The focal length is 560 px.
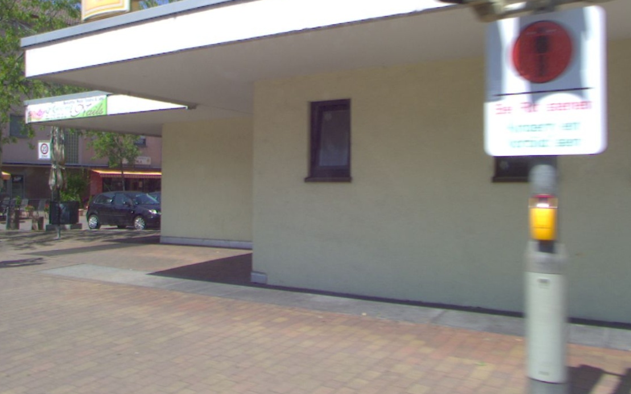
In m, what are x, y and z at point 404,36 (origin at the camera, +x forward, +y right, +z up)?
(5.23, 0.82, 1.45)

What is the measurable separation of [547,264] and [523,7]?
396 cm

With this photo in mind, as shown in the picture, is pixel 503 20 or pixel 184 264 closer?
pixel 503 20

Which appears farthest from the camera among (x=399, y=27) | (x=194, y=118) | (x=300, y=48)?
(x=194, y=118)

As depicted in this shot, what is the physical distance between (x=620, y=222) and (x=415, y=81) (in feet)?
8.26

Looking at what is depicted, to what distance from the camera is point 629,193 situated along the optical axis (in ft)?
18.2

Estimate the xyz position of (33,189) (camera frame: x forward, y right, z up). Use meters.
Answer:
(34.98, -18.20, 0.44)

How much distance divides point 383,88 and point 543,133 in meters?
4.44

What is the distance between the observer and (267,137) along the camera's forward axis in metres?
7.57

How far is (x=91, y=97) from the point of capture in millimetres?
10775

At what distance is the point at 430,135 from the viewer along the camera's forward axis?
6.47m

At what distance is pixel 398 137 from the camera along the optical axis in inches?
262

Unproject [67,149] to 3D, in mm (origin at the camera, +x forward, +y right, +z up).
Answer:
(14149, -6467, 1200)

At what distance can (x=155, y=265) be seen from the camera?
9.07m

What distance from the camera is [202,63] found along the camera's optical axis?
6384mm

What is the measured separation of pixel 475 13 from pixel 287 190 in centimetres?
500

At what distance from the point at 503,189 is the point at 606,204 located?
37.8 inches

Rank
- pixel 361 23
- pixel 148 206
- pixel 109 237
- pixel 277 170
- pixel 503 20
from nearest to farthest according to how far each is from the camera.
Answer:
pixel 503 20
pixel 361 23
pixel 277 170
pixel 109 237
pixel 148 206

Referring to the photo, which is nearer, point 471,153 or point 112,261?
point 471,153

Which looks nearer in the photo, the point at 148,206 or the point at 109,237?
the point at 109,237

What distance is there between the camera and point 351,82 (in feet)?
22.8

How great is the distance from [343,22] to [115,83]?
4.21 metres

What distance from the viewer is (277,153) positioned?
24.6ft
